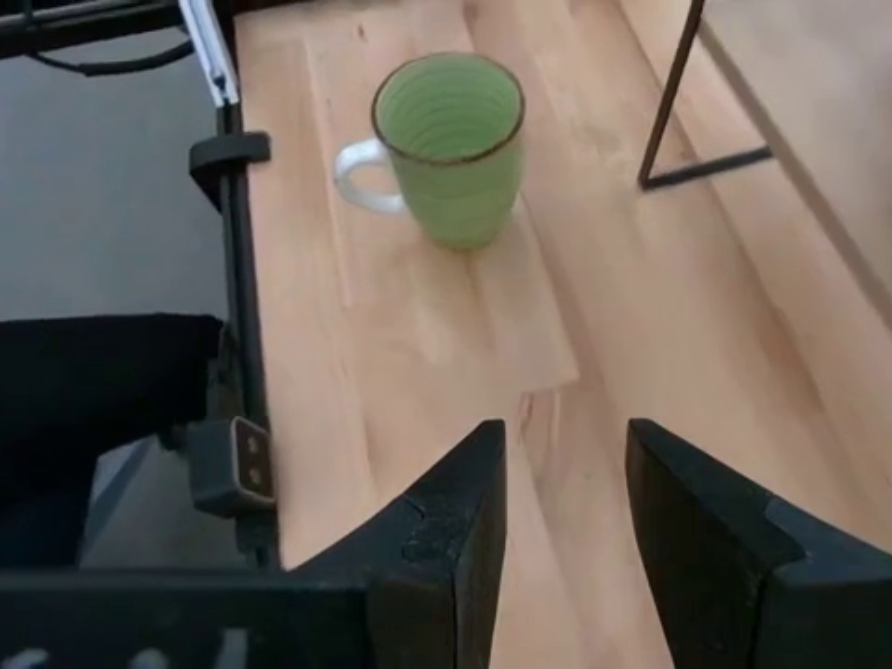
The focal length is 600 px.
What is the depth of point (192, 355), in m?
0.407
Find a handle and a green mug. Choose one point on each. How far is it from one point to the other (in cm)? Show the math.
Handle: pixel (365, 151), depth ≈ 35.5 cm
Green mug: pixel (448, 103), depth ≈ 37.7 cm
Gap across the image ≈ 6.0 cm
Depth gap = 37.7 − 35.5 = 2.2 cm
Straight-line distance = √(gap across the image² + depth gap²) = √(6.0² + 2.2²) = 6.4 cm
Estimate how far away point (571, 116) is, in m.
0.483
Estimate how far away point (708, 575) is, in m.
0.073
